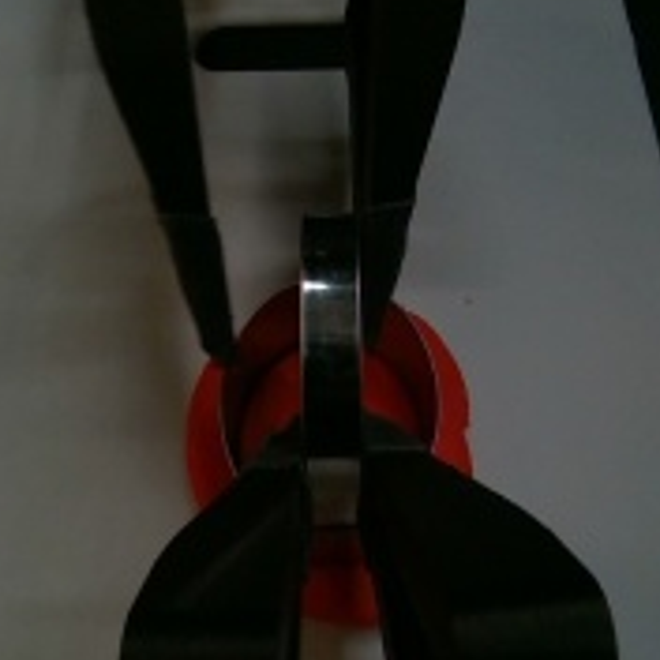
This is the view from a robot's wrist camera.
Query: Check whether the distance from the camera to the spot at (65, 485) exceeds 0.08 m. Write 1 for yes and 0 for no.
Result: 1
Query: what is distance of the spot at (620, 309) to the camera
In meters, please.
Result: Approximately 0.187 m.
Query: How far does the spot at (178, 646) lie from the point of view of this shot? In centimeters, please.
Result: Approximately 6.8 cm.
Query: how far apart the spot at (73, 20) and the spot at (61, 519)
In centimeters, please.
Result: Approximately 15.9 cm.
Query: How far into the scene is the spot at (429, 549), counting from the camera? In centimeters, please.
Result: Approximately 8.4 cm.
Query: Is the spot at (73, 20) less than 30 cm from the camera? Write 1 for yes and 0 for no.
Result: 1
